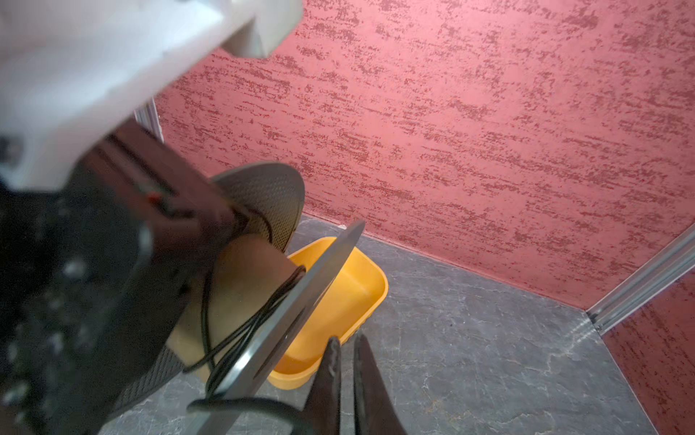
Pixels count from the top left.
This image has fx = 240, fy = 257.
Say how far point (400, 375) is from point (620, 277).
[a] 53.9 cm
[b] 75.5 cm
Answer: a
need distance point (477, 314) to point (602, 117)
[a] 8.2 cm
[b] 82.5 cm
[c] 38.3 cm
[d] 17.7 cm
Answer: c
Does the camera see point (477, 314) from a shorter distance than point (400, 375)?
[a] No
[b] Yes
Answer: a
